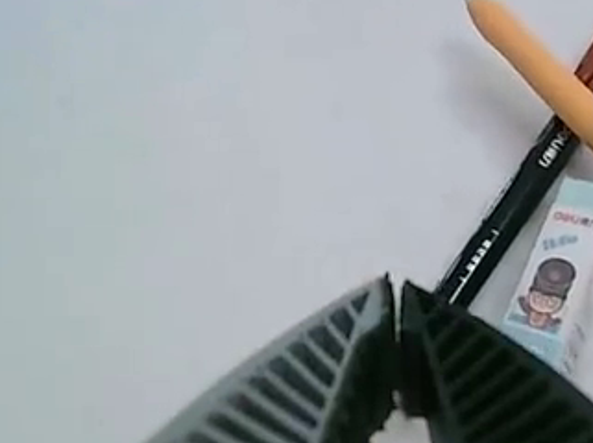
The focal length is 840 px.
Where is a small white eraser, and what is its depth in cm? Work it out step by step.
Position in the image: (553, 305)
Endpoints: (530, 255), (592, 281)
Size in the image = sqrt((592 - 530)^2 + (281 - 255)^2) = 67 px
Actual size: about 1.4 cm
Depth = focal length * actual size / size in the image = 840 * 1.4 / 67 = 17.6 cm
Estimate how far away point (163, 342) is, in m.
0.219
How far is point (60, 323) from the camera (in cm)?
23.4
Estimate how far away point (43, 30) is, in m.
0.306
